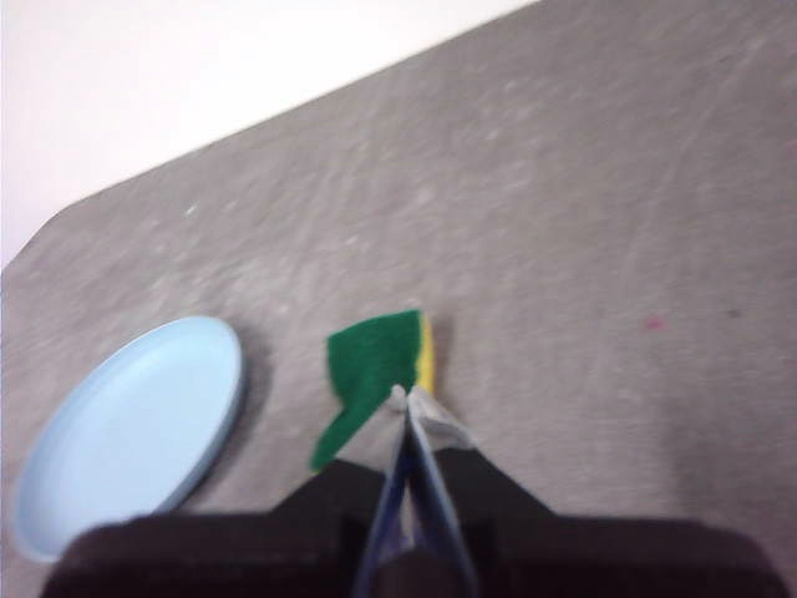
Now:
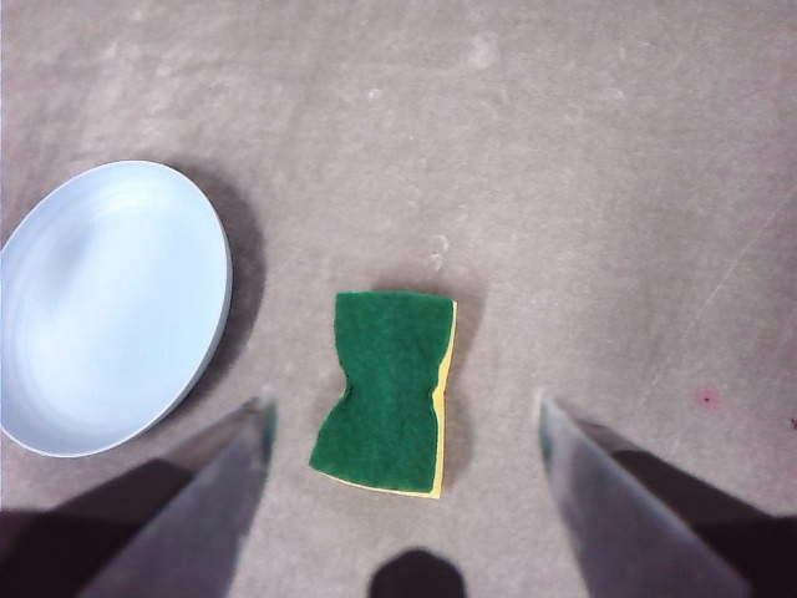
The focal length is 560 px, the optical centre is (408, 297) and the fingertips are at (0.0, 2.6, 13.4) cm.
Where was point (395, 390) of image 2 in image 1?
[380, 381]
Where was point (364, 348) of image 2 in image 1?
[350, 360]
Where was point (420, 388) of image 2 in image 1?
[402, 377]
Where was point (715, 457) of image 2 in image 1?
[676, 361]
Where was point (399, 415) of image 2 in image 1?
[383, 400]
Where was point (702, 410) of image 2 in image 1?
[652, 333]
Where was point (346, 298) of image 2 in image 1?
[335, 336]
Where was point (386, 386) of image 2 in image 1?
[370, 379]
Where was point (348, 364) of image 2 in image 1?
[337, 376]
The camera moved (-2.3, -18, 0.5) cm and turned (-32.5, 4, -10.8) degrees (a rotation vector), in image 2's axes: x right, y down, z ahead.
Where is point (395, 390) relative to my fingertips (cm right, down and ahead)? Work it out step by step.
In image 1: (380, 381)
Lens distortion: small
Corrected for the turn = (380, 381) rotated by (32.5, -4, 10.8) degrees = (351, 37)
Shift in y = 37 − 390 = -353 px
Pixels from centre = 37 − 297 = -260 px
Depth = (focal length × move down − pixels from centre × move ahead) / shift = (560 × (-18) − (-260) × 0.5) / (-353) = (-10080 − (-130)) / (-353) = -9950 / (-353) = 28.2 cm
Right of the camera = (x − centre x) × depth / focal length = (395 − 408) × 28.2 / 560 = -0.7 cm
Down from the camera = (y − centre y) × depth / focal length = (390 − 297) × 28.2 / 560 = 4.7 cm
From the fingertips = (right, down, depth) − fingertips = (-0.7, 4.7, 28.2) − (0.0, 2.6, 13.4) = (-0.7, 2.1, 14.8) cm
Would the fingertips close on that exact spot? no
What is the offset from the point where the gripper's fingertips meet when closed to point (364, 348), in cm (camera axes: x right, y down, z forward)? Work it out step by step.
In image 1: (350, 360)
Lens distortion: small
Corrected for the turn = (350, 360) rotated by (32.5, -4, 10.8) degrees = (321, 5)
Shift in y = 5 − 348 = -343 px
Pixels from centre = 5 − 297 = -292 px
Depth = (focal length × move down − pixels from centre × move ahead) / shift = (560 × (-18) − (-292) × 0.5) / (-343) = (-10080 − (-146)) / (-343) = -9934 / (-343) = 29.0 cm
Right of the camera = (x − centre x) × depth / focal length = (364 − 408) × 29.0 / 560 = -2.3 cm
Down from the camera = (y − centre y) × depth / focal length = (348 − 297) × 29.0 / 560 = 2.6 cm
From the fingertips = (right, down, depth) − fingertips = (-2.3, 2.6, 29.0) − (0.0, 2.6, 13.4) = (-2.3, 0.0, 15.6) cm
Would the fingertips close on that exact spot? no
